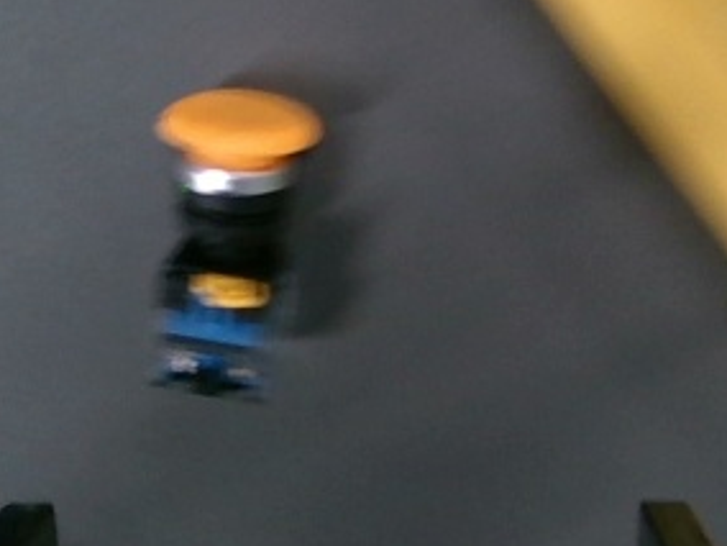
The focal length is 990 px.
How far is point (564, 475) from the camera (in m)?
0.309
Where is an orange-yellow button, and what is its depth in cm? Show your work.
Position in the image: (236, 132)
Endpoints: (157, 130), (321, 130)
Apparent size = 321 − 157 = 164 px
Real size ≈ 4.2 cm
Depth = focal length × real size / apparent size = 990 × 4.2 / 164 = 25.4 cm
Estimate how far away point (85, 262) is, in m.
0.297
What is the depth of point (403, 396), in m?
0.304
